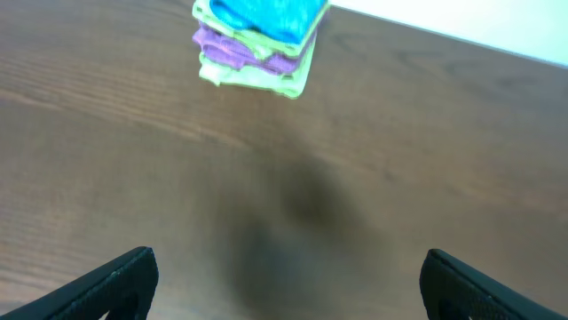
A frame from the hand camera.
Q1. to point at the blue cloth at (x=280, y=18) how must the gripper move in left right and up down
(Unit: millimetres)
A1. You'd go 5 mm to the left and 73 mm up.

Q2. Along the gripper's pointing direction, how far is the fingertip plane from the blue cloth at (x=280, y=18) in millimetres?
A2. 280 mm.

